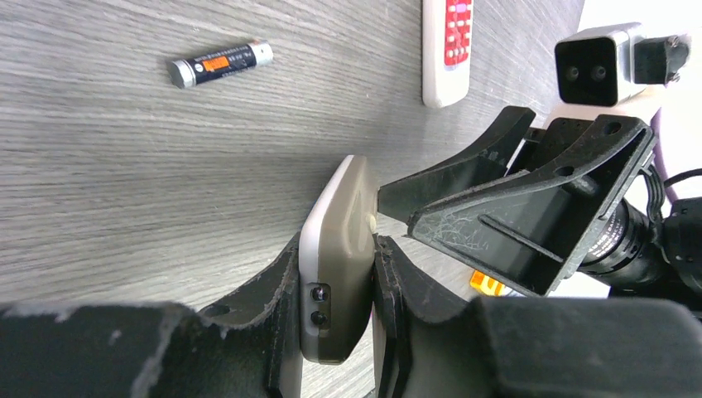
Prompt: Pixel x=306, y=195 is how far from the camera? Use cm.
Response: 20.2 centimetres

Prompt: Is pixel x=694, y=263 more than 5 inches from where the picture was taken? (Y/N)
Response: Y

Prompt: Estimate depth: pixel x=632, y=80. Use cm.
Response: 20.0 centimetres

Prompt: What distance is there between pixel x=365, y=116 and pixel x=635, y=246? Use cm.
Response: 18.6 centimetres

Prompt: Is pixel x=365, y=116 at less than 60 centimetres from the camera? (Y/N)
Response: Y

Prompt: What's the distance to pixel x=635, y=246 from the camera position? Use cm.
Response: 21.9 centimetres

